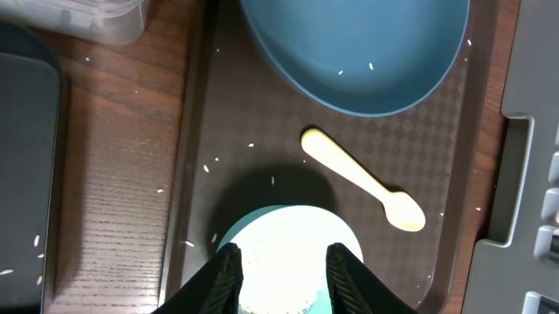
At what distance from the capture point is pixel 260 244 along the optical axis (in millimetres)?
229

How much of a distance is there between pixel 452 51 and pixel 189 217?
25.0 cm

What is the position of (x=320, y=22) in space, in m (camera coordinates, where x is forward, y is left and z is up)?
(0.236, -0.032, 0.113)

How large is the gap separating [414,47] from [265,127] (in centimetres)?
15.5

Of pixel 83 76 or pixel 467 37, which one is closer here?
pixel 83 76

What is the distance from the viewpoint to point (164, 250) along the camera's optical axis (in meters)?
0.210

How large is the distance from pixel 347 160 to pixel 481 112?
0.184m

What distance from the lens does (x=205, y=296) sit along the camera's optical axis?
0.067m

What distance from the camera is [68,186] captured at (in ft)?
0.604

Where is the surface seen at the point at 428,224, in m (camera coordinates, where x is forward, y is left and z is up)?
(0.306, -0.159, -0.073)

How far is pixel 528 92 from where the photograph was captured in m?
0.318

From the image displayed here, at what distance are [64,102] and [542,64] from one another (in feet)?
1.481

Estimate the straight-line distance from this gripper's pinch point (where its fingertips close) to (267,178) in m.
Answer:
0.138

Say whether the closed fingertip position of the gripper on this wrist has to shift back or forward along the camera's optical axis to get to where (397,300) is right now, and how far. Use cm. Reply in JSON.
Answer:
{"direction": "back", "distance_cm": 3.9}

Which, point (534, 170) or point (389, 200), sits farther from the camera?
point (534, 170)

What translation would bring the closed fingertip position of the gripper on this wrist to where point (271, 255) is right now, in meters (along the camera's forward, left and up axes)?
(0.138, 0.008, -0.047)

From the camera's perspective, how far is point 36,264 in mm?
178

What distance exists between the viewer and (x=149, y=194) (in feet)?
0.665

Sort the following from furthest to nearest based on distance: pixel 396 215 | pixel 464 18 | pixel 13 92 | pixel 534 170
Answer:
pixel 534 170 > pixel 396 215 > pixel 464 18 > pixel 13 92

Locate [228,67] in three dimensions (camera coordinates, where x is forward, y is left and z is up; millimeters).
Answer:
(213, 40, 68)

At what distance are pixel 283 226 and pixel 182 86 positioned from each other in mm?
127

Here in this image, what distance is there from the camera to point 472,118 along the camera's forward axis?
313mm

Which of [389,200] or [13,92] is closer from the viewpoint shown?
[13,92]

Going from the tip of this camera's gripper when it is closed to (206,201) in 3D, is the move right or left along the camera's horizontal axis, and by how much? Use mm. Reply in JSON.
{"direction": "left", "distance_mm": 56}

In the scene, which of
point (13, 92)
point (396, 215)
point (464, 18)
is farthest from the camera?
point (396, 215)

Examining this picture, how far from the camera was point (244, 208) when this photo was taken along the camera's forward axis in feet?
0.744

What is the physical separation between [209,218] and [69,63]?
13.8cm
